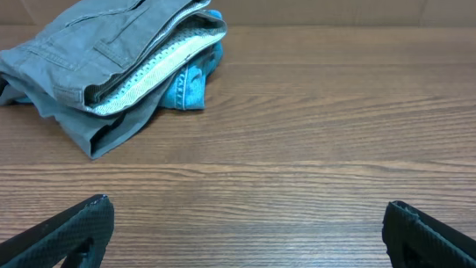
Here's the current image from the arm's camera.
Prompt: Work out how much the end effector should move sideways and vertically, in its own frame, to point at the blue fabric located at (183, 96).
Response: 8.5 cm to the left, 7.1 cm down

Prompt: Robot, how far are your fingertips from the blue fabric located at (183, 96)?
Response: ~28.6 cm

